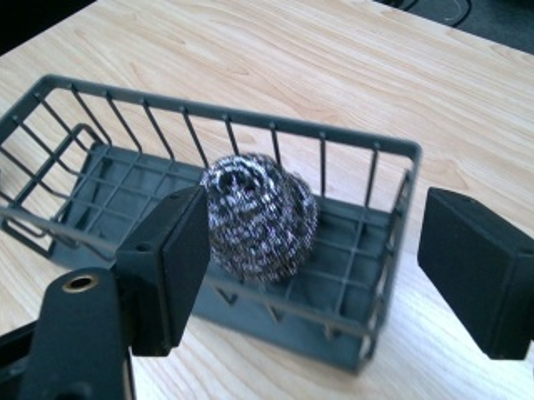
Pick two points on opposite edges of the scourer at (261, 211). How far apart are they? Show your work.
Actual span ≈ 6.4 cm
Edge pixels: (253, 154), (273, 282)
Apparent span = sqrt((273 - 253)^2 + (282 - 154)^2) = 130 px
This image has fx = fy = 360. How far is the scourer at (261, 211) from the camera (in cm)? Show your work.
Depth = focal length * actual span / apparent span = 360 * 6.4 / 130 = 17.7 cm
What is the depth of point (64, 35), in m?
0.435
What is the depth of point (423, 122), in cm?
31.1
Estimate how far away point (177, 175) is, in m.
0.255
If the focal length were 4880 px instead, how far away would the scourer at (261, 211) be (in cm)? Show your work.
Depth = focal length * actual span / apparent span = 4880 * 6.4 / 130 = 240.2 cm
